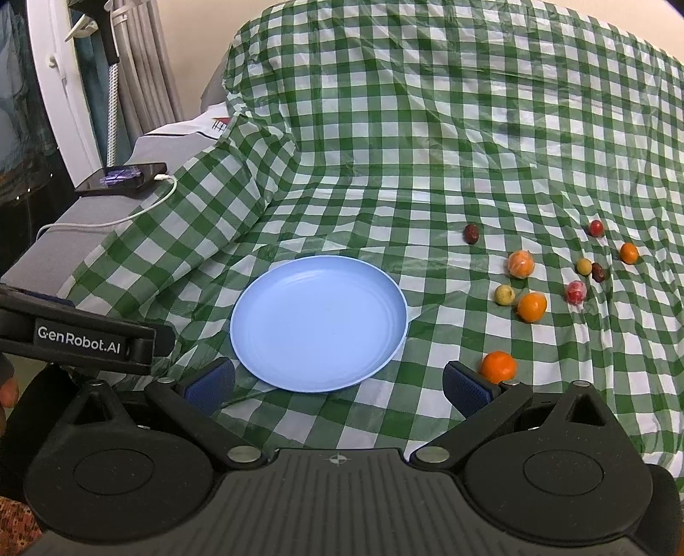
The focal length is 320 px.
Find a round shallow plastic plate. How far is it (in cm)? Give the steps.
Location: (319, 323)
Endpoints: (231, 341), (407, 306)
Span in the image = sqrt((407 - 231)^2 + (341 - 306)^2) = 179 px
Actual span: about 19.8 cm
Distance from the camera = focal length * actual span / span in the image = 320 * 19.8 / 179 = 35.4 cm
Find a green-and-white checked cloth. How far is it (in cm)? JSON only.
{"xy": [383, 126], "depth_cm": 59.6}
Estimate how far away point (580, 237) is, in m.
0.437
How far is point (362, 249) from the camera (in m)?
0.451
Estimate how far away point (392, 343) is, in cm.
33.1
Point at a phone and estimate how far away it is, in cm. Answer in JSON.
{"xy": [131, 180], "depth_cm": 35.9}
